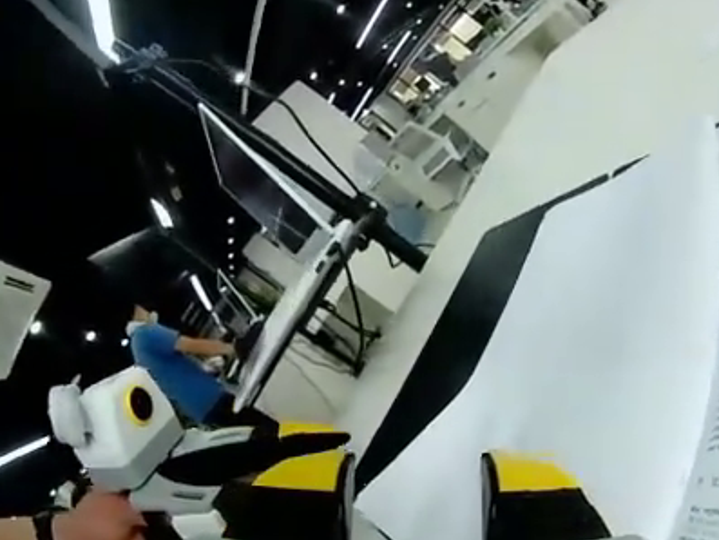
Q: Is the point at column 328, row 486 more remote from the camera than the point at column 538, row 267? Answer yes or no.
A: no
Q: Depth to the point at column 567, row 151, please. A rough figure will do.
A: around 36 cm
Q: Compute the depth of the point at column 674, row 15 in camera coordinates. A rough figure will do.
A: around 29 cm
